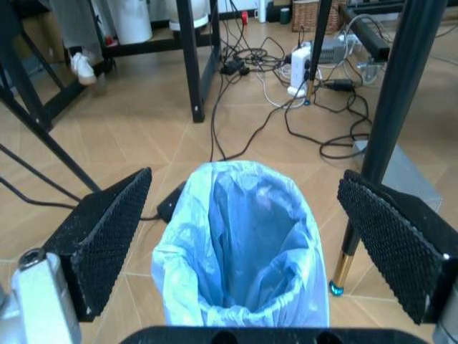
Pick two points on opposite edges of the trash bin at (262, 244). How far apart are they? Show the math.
Actual size ≈ 23.8 cm
Opposite edges: (159, 244), (320, 244)
Size in the image = 320 − 159 = 161 px
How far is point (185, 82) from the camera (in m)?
1.47
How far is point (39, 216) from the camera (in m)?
0.82
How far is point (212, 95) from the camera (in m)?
1.30
